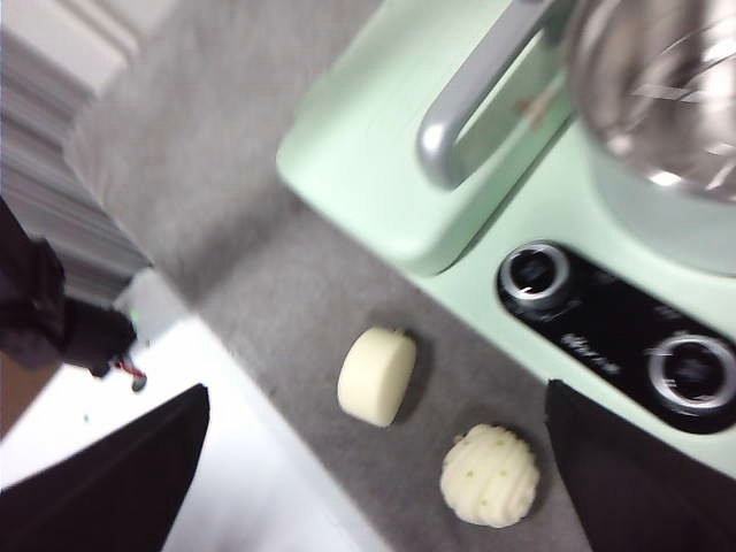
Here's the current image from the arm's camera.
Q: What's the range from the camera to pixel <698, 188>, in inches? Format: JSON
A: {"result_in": 7.6}
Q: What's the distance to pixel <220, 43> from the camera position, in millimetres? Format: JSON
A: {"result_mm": 629}
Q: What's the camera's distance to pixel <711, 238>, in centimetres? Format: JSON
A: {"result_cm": 22.1}
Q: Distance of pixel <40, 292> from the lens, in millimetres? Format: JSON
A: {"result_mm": 397}
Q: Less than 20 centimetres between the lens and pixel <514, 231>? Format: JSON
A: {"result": false}
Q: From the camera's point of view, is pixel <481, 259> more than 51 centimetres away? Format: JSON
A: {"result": false}
